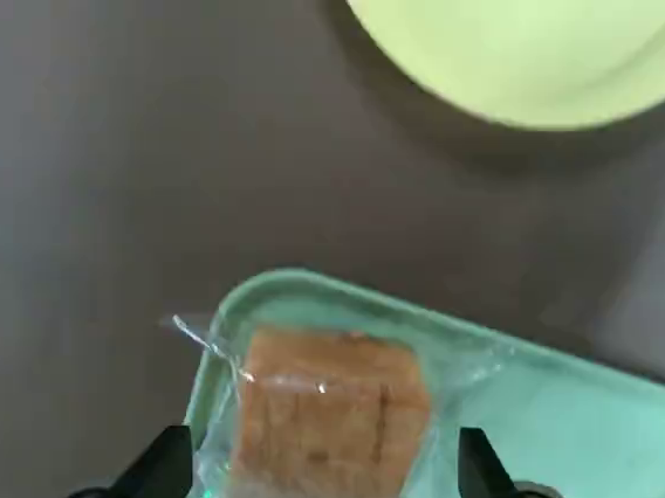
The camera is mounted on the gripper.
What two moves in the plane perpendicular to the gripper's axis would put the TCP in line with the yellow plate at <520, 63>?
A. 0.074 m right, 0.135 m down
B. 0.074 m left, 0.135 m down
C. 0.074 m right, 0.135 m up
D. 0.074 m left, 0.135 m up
C

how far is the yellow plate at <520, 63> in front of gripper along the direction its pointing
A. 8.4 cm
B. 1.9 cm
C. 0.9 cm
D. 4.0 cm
D

